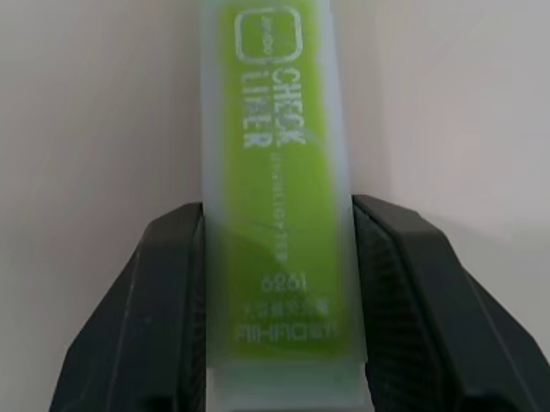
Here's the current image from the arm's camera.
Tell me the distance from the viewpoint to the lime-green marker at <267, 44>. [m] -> 0.089 m
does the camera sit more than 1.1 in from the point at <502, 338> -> Yes
